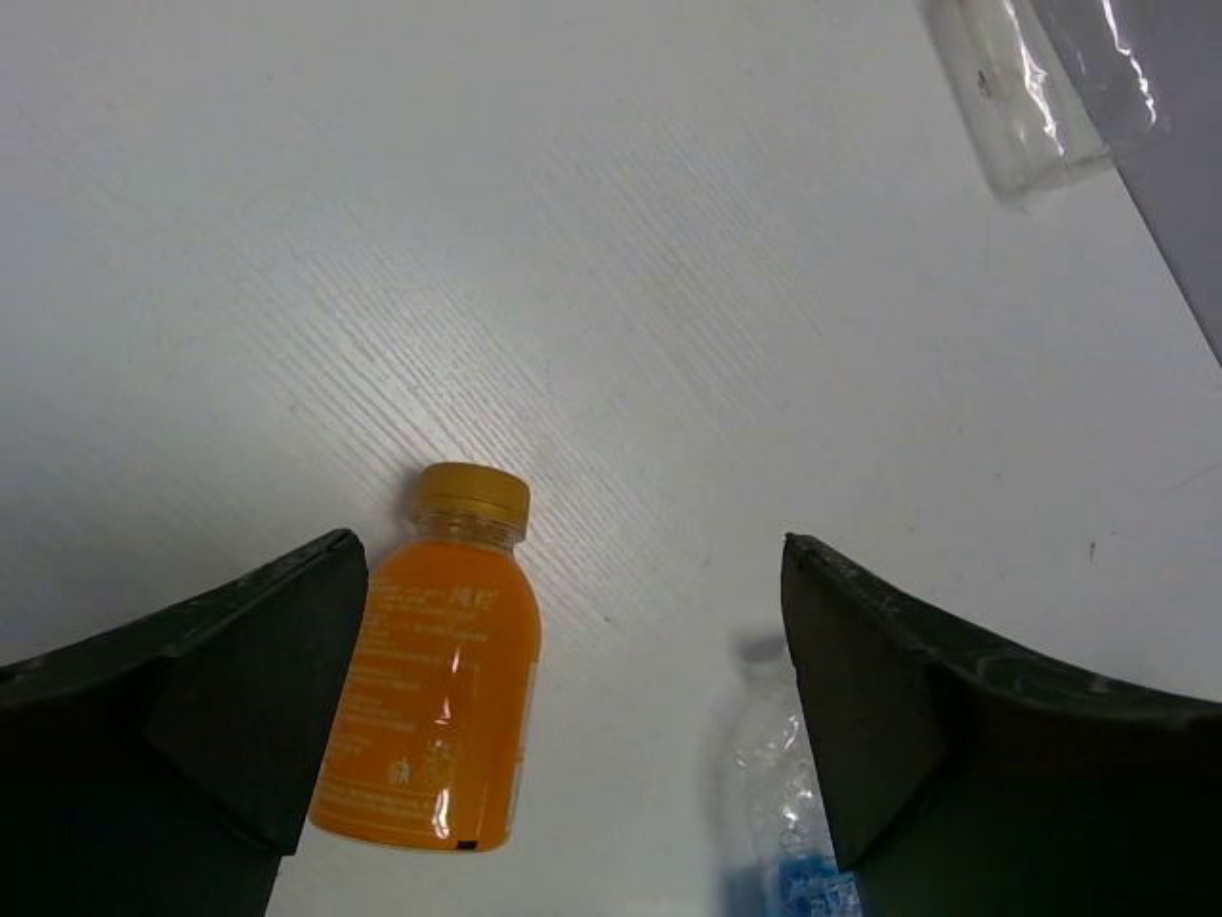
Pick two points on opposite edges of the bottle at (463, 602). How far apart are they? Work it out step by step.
Real span ≈ 11.6 cm
Edge pixels: (403, 846), (497, 470)
Span in pixels = √((497 - 403)² + (846 - 470)²) = 388 px
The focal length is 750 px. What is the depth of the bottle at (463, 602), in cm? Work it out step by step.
Distance from the camera = focal length × real span / span in pixels = 750 × 11.6 / 388 = 22.4 cm
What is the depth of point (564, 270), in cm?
30.1
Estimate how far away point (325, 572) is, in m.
0.13
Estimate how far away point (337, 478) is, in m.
0.27
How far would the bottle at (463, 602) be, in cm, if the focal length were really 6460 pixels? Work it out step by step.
Distance from the camera = focal length × real span / span in pixels = 6460 × 11.6 / 388 = 193.1 cm
